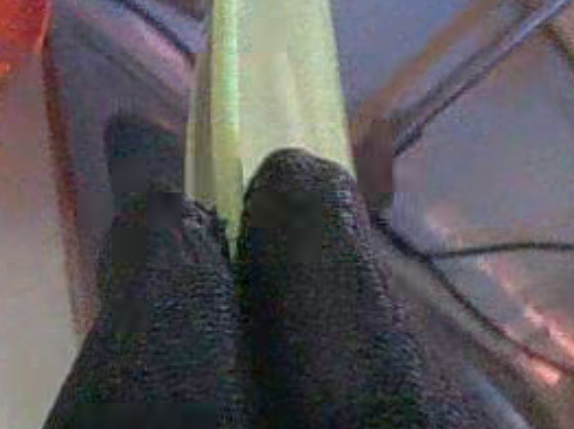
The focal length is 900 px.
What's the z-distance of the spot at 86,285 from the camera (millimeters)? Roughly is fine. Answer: 301 millimeters
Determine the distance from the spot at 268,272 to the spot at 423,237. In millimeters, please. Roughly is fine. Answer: 692 millimeters
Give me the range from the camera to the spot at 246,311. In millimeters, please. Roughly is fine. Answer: 77 millimeters
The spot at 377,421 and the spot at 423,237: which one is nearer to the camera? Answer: the spot at 377,421
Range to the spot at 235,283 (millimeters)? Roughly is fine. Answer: 79 millimeters
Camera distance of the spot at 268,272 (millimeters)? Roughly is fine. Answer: 78 millimeters
